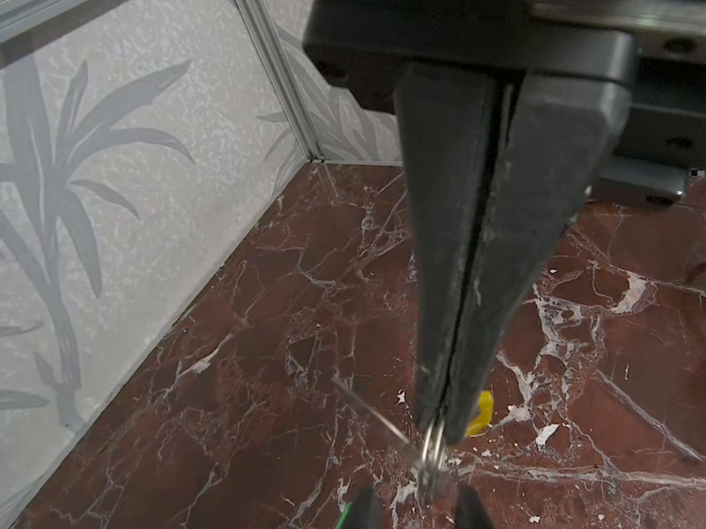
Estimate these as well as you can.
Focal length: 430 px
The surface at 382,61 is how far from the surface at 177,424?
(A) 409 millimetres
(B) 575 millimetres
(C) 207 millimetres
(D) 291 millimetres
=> (B)
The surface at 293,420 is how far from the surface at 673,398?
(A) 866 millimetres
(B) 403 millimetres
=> (B)
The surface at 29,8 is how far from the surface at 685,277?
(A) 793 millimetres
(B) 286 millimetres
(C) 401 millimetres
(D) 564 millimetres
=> (A)
